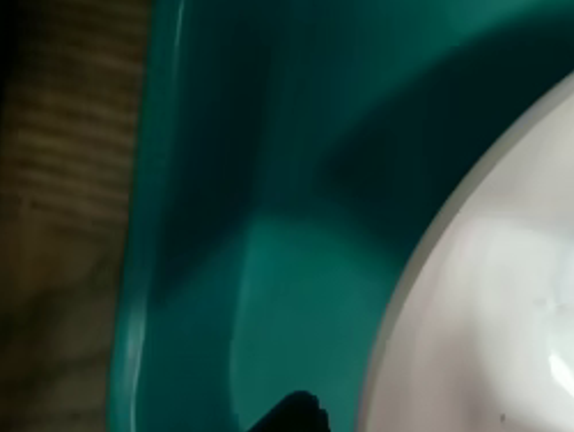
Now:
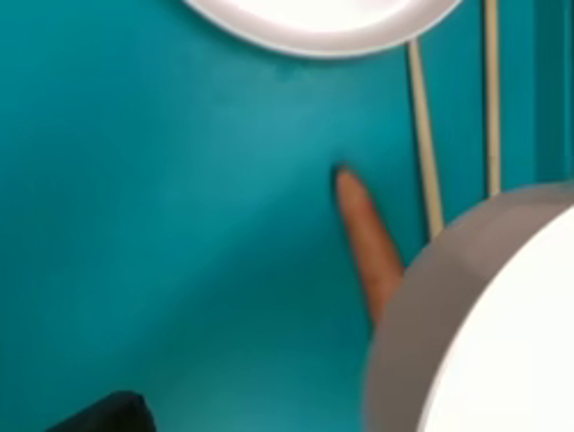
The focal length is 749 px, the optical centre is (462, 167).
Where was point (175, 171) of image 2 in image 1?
out of view
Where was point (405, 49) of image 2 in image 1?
out of view
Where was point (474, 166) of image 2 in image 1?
out of view
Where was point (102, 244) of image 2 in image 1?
out of view
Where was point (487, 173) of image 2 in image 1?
out of view
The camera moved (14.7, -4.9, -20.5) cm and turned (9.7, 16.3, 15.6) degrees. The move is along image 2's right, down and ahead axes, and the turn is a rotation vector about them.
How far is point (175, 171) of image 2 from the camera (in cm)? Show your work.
Match in image 1: out of view, so can't triangulate
Estimated depth ≈ 34.0 cm
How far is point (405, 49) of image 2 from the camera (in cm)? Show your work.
Match in image 1: out of view, so can't triangulate
Estimated depth ≈ 37.9 cm
